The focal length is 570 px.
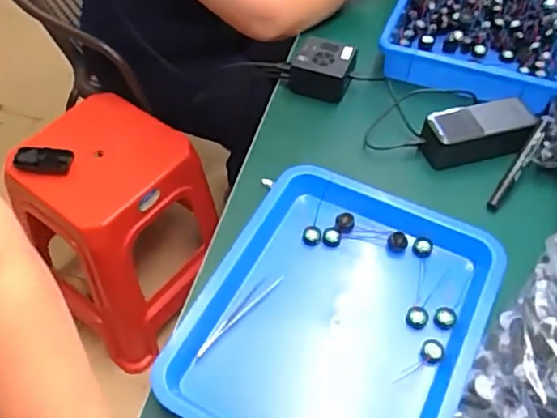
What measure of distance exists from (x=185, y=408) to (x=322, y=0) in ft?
2.09

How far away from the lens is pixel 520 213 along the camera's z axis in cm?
70.6

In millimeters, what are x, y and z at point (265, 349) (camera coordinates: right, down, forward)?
(-13, 145, 591)

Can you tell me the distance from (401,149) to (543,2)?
0.37m

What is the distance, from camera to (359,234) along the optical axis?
2.173 ft

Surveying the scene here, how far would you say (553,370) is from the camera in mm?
512

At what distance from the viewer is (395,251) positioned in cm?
65.1

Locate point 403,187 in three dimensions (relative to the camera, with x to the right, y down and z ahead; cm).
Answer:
(15.4, -2.6, 72.5)

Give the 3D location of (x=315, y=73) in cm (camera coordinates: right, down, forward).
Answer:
(5.0, -18.8, 80.2)

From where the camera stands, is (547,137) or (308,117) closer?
(547,137)

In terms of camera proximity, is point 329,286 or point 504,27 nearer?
point 329,286

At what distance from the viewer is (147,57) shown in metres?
1.07

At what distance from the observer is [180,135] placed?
1.19 m

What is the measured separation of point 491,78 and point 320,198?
1.028ft

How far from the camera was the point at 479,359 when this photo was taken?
56.0 centimetres

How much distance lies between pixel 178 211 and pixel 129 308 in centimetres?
50.3

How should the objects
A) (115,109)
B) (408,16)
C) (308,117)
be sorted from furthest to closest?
(115,109) → (408,16) → (308,117)

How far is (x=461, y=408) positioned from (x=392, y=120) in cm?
37.6

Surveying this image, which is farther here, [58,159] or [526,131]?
[58,159]

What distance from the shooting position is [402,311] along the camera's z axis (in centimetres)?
60.4

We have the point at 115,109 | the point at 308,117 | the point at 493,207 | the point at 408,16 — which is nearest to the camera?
the point at 493,207

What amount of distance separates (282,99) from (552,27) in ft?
1.32

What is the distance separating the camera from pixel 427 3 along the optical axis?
2.981ft
